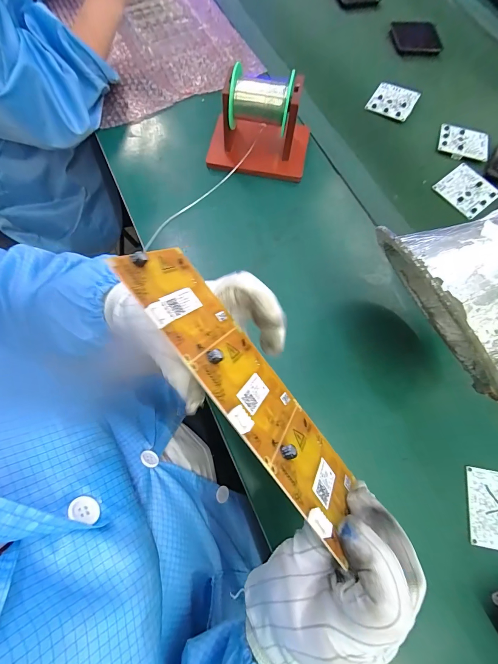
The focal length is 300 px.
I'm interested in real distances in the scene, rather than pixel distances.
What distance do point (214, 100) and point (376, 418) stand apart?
20.61 inches

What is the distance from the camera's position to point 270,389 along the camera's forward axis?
203 mm

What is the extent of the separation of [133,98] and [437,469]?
0.663m

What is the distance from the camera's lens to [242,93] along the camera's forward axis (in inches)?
14.94

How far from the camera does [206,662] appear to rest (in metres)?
0.230

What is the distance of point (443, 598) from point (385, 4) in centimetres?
95.1

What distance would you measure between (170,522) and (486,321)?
0.311 metres

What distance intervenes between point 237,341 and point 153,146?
16.33 inches

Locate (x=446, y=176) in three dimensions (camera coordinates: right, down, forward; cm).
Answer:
(28.8, -22.8, 45.9)

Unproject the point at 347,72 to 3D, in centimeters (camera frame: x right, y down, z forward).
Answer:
(17.2, -45.7, 54.5)

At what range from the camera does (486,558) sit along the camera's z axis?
297 millimetres

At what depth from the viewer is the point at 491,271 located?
0.216 m

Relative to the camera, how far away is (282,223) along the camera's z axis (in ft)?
1.372

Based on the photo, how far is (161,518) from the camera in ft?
0.920

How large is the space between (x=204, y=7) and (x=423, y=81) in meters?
0.419

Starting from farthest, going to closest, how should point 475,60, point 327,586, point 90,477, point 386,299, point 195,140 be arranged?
point 475,60 > point 195,140 > point 386,299 > point 90,477 > point 327,586

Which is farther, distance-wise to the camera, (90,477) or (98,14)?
(98,14)

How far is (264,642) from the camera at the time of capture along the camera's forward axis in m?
0.187

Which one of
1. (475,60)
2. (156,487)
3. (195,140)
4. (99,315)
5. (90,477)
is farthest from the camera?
(475,60)

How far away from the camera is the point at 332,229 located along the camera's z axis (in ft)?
1.360

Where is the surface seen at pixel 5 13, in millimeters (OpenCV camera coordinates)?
(-306, -398, 370)

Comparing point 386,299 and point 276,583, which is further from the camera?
point 386,299

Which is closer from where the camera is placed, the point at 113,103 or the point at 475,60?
the point at 113,103
